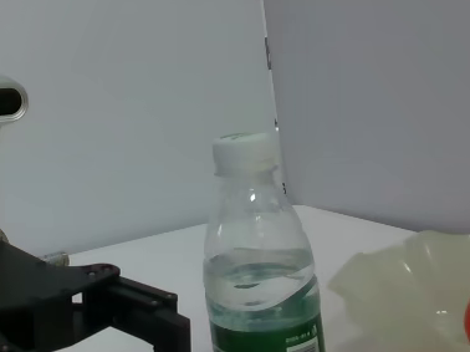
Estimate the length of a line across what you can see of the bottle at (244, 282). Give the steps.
True size ≈ 5.8 cm
Edge pixels: (204, 287), (315, 274)
Size in the image = √((315 - 204)² + (287 - 274)²) = 112 px
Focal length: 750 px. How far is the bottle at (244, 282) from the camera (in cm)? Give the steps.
Depth = focal length · true size / size in the image = 750 · 5.8 / 112 = 38.8 cm
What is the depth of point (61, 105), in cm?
90.6
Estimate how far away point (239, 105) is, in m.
1.00
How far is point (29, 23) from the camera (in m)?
0.88
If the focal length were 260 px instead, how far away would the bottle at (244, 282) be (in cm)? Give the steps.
Depth = focal length · true size / size in the image = 260 · 5.8 / 112 = 13.5 cm
